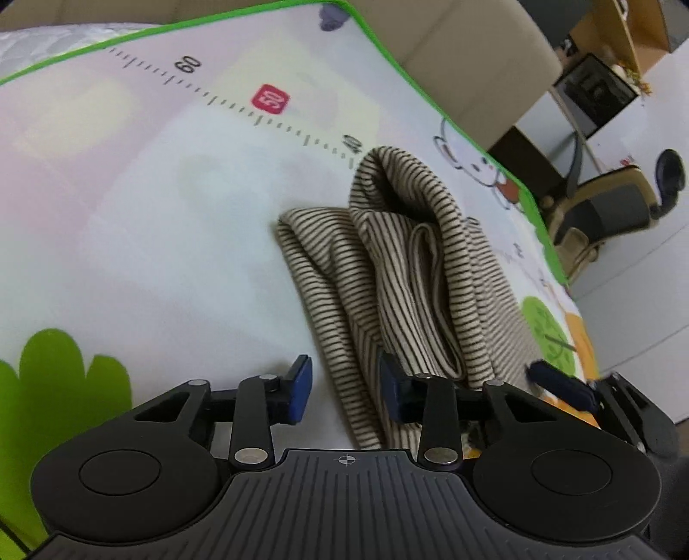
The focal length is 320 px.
Query: Depth check: which is nearer the camera, the spot at (177,98) or the printed ruler at (271,99)?
Result: the spot at (177,98)
Query: Need depth of the spot at (499,152) from the camera. Use centimetres.
Result: 77.7 centimeters
Query: Would the office chair at (611,206) be farther from the viewpoint than the play mat at (150,215)? (Y/N)
Result: Y
Query: Which sits closer to the camera, the spot at (443,129) or the spot at (216,534), in this frame?
Result: the spot at (216,534)
Query: Which one is less deep in the scene, the spot at (287,514) or the spot at (249,437)?
Result: the spot at (287,514)
Query: Work out how far the spot at (301,319) is from the camera's viewpoint. Use centimetres.
Result: 19.0 centimeters
